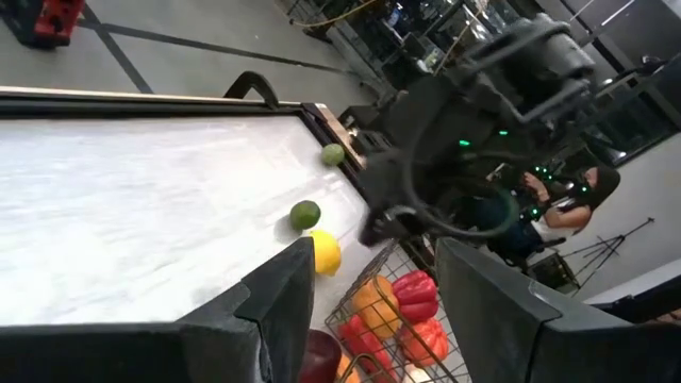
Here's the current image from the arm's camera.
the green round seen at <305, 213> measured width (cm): 4.8
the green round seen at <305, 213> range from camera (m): 0.537
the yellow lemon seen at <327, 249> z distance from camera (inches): 19.8
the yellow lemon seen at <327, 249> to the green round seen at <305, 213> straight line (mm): 70
